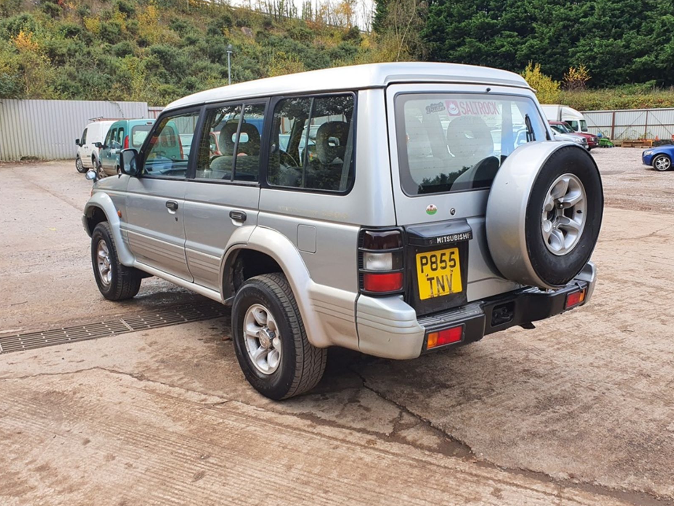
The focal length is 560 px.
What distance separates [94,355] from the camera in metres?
4.34

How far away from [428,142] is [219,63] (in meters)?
42.0

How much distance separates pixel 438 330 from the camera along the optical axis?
2.94 m

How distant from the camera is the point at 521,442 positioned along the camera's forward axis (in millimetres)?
3167

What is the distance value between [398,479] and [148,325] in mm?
3104

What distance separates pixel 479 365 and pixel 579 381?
0.68 m

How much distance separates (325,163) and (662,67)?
1624 inches

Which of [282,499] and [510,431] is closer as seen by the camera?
[282,499]

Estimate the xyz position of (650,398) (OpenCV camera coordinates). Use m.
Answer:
(2.00, 0.93, 3.63)

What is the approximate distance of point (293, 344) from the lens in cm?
334

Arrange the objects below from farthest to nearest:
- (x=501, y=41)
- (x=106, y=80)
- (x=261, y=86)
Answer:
(x=501, y=41), (x=106, y=80), (x=261, y=86)

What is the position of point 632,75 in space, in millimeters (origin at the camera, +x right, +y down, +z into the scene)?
(20072, -12048, 38619)

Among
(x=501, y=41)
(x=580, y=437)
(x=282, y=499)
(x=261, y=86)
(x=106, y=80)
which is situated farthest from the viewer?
(x=501, y=41)

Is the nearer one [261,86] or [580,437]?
[580,437]

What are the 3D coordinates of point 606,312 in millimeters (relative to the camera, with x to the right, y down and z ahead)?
(2525, 563, 5318)

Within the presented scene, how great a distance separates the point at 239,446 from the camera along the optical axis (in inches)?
122

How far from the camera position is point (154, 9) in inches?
1819

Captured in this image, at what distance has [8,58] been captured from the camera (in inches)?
1055

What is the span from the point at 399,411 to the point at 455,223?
1271 mm

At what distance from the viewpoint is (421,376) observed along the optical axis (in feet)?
13.3

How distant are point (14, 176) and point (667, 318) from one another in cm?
2042

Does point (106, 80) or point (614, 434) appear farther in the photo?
point (106, 80)

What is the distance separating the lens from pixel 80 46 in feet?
117
